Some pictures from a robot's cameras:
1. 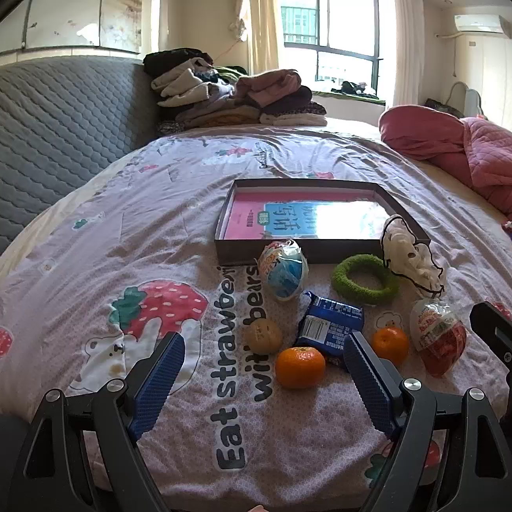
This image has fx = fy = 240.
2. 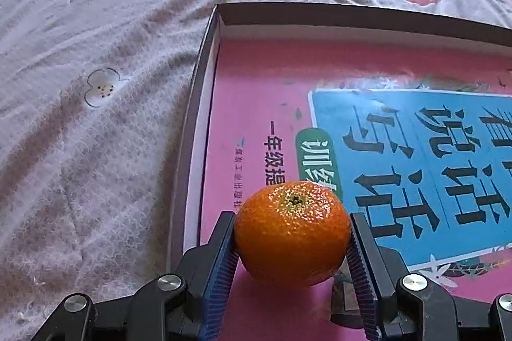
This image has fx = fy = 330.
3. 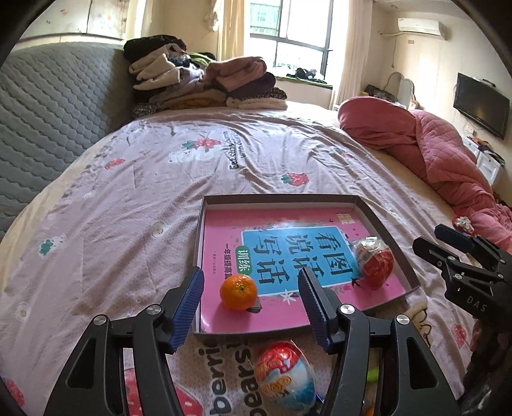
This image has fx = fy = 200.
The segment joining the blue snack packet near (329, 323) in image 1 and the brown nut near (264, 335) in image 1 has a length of 5.9 cm.
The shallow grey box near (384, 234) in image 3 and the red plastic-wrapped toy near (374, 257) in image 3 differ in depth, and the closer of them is the red plastic-wrapped toy.
